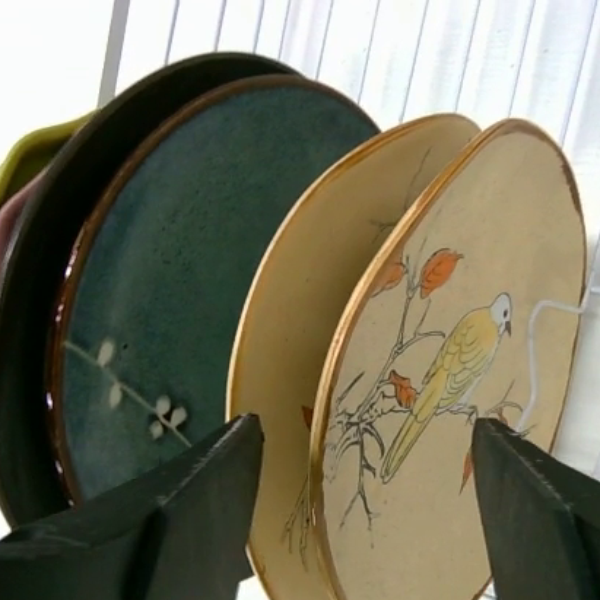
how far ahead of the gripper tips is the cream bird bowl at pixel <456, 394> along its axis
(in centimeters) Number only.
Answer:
3.9
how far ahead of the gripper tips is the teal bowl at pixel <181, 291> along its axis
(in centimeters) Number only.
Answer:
6.1
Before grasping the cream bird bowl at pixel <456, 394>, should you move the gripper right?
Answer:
Yes.
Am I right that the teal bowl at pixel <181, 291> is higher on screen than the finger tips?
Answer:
Yes.
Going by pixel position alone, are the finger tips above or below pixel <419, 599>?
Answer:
Above.
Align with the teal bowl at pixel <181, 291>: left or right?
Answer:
left
